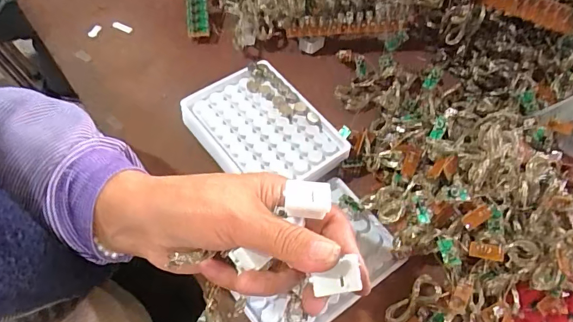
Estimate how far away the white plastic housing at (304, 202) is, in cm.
24.3
